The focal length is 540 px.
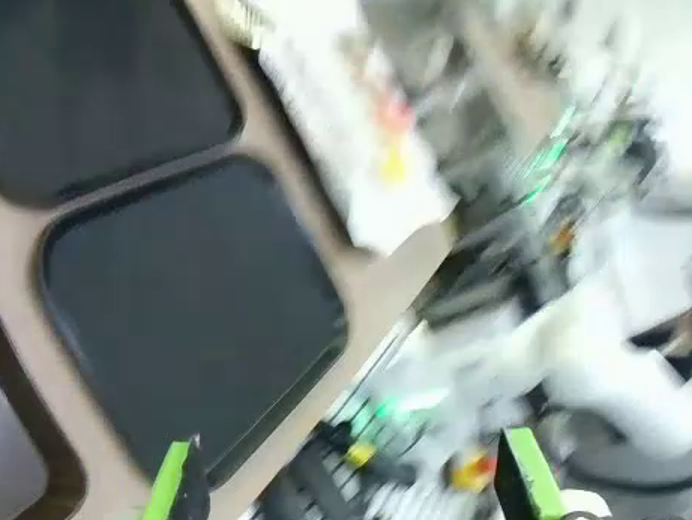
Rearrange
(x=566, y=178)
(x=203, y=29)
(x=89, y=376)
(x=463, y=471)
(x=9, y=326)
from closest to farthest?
(x=9, y=326) → (x=89, y=376) → (x=203, y=29) → (x=463, y=471) → (x=566, y=178)

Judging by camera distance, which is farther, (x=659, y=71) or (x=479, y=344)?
(x=659, y=71)

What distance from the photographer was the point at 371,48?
0.894 metres

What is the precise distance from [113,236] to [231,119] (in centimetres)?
24.0

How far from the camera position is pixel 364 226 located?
715 mm

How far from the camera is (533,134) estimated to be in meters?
2.320

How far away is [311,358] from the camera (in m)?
0.603

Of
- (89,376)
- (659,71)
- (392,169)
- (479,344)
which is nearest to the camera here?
(89,376)

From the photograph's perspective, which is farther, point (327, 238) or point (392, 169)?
point (392, 169)

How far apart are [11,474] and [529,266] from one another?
2321 millimetres

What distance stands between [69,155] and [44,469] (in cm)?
26.8

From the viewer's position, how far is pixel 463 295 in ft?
8.421

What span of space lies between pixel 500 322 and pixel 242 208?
6.151 ft

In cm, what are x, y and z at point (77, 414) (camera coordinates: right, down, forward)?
(-20.5, 11.6, 36.9)

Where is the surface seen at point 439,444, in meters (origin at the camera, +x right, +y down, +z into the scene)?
(0.175, 0.345, 0.973)

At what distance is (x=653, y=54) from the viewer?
116.49 inches

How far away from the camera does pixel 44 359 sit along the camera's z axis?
36.3 centimetres

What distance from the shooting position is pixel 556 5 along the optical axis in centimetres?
316.7

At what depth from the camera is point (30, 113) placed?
41.4 centimetres

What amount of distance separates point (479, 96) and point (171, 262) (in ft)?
7.258

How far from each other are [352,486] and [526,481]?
74.8cm

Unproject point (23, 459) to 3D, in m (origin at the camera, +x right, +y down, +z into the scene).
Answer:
(-0.228, 0.139, 0.318)
